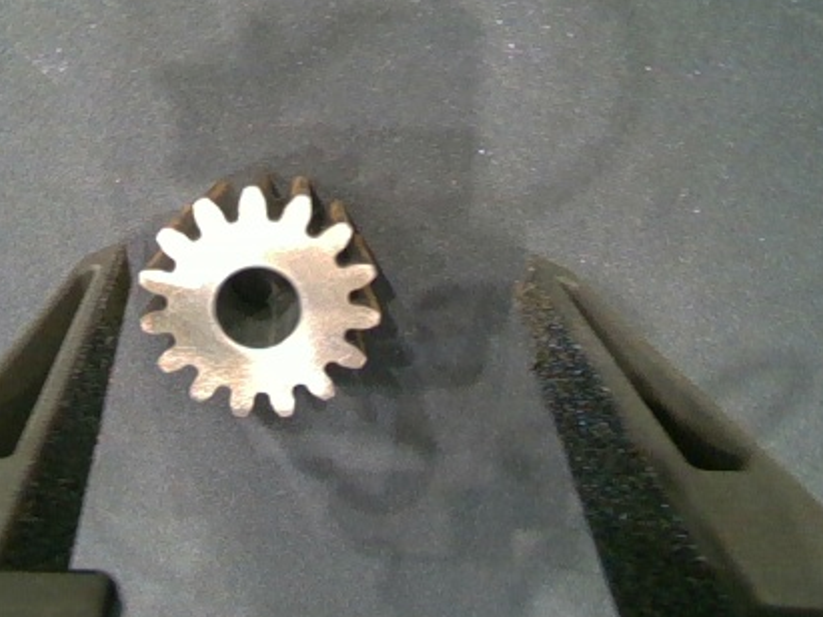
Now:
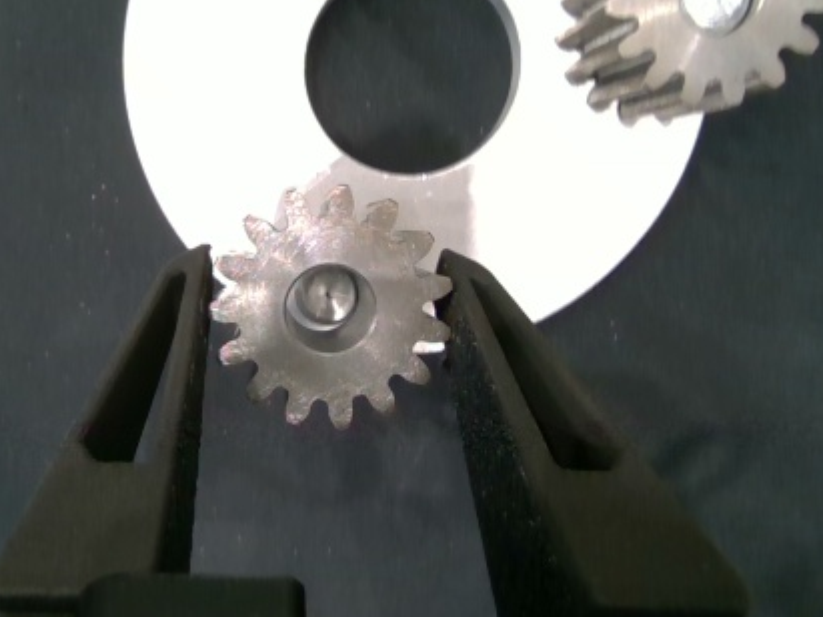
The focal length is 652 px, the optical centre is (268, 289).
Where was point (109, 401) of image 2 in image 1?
on the gripper
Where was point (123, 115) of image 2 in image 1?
out of view
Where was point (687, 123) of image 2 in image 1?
out of view
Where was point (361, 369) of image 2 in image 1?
moved
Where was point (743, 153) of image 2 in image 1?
out of view
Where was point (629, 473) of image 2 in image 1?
on the gripper
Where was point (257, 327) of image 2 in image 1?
moved
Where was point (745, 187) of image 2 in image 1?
out of view
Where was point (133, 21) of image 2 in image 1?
out of view
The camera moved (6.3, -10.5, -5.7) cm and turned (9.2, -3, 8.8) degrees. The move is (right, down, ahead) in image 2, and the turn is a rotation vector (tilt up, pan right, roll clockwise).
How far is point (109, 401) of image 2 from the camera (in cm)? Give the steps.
Same point in image 1: it moves with the camera, so can't triangulate
Depth: about 8.7 cm
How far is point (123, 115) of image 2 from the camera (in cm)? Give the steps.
Same point in image 1: out of view, so can't triangulate
Depth: about 16.3 cm
